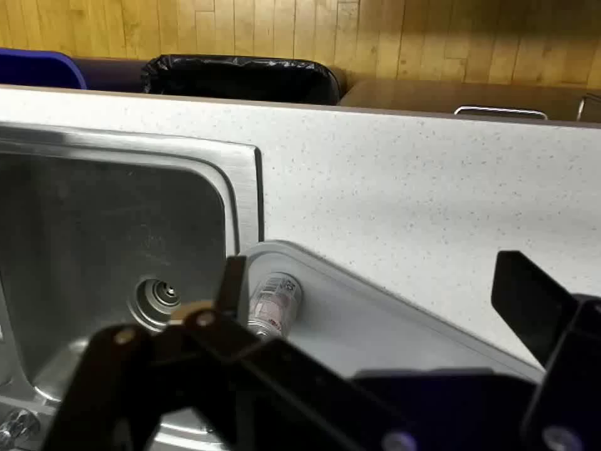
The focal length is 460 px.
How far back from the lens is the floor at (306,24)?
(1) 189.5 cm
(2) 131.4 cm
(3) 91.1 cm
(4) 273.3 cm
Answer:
2
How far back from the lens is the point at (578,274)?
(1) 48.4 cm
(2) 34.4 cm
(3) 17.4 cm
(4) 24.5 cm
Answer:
1
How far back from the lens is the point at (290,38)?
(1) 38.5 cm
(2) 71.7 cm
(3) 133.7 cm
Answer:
3
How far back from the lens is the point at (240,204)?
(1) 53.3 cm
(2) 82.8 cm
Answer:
1
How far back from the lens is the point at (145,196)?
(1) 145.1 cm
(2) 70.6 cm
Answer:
2
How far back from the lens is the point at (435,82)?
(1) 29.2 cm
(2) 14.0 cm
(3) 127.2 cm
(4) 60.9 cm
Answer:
3
